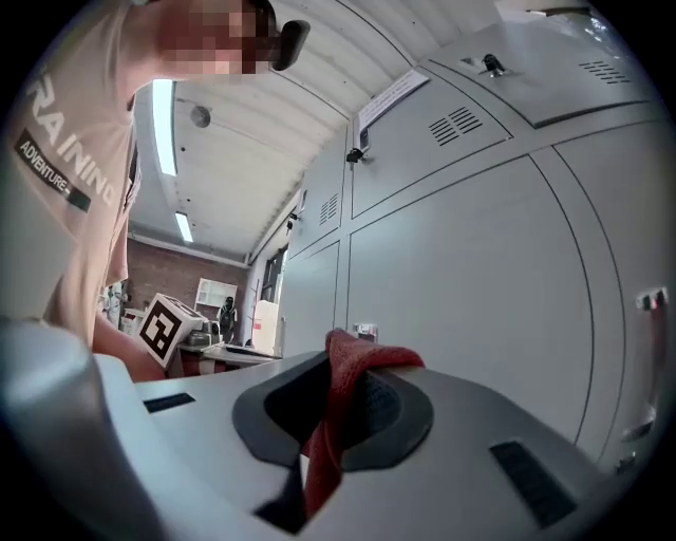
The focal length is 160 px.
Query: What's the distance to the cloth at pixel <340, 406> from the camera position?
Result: 78 mm
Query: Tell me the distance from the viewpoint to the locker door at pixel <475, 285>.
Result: 114 mm
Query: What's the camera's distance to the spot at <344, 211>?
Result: 304 mm
